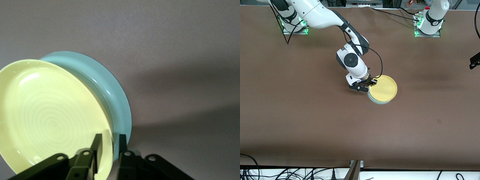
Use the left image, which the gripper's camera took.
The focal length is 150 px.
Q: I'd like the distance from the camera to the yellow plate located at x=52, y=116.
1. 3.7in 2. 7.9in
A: 2
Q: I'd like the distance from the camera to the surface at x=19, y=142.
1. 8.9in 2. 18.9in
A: 1
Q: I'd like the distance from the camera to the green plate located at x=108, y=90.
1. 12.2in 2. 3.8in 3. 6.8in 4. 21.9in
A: 3
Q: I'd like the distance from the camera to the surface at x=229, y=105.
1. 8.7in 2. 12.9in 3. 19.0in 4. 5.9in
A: 4
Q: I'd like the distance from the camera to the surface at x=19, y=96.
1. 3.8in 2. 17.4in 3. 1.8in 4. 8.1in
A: 4
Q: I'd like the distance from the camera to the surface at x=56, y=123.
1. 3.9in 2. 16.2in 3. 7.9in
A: 3
